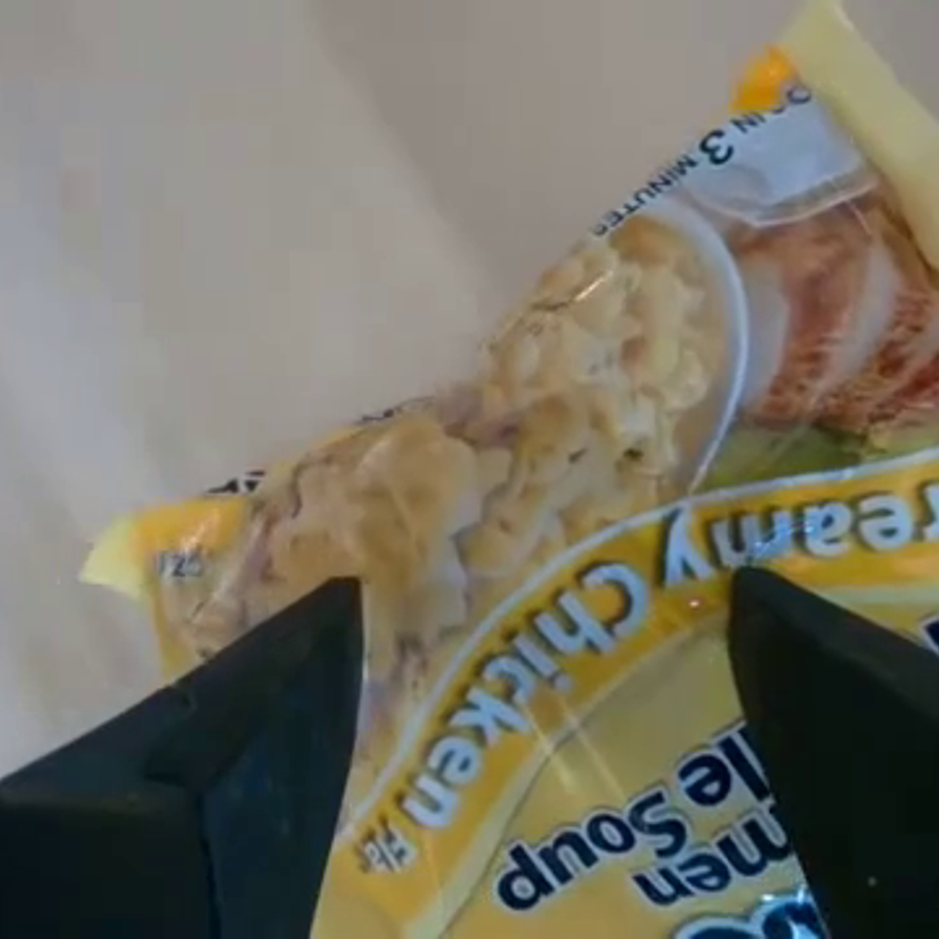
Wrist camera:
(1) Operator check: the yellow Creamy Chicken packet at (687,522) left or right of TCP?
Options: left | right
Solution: right
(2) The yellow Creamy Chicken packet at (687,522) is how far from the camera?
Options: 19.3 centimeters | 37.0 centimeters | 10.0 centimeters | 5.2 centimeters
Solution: 10.0 centimeters
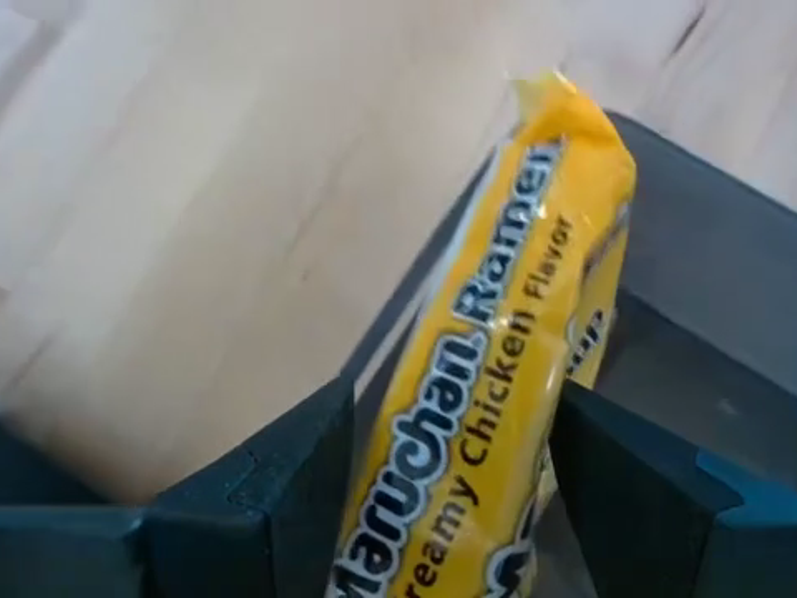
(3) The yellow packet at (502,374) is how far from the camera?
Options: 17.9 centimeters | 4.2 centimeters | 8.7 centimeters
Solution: 8.7 centimeters
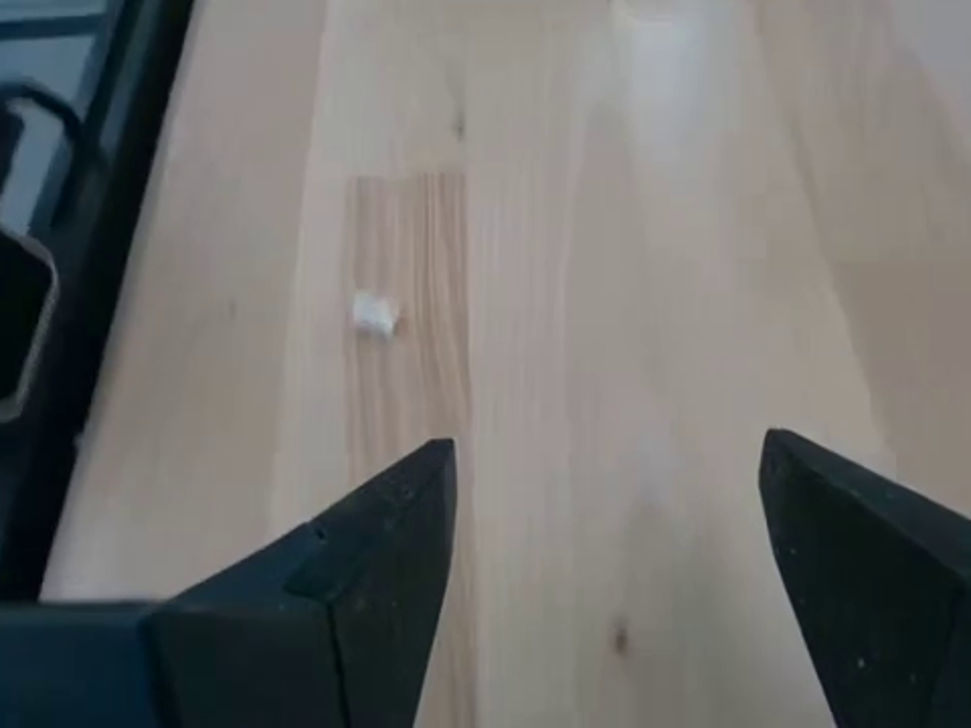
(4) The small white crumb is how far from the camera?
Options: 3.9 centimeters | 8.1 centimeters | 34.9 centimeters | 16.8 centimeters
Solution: 16.8 centimeters
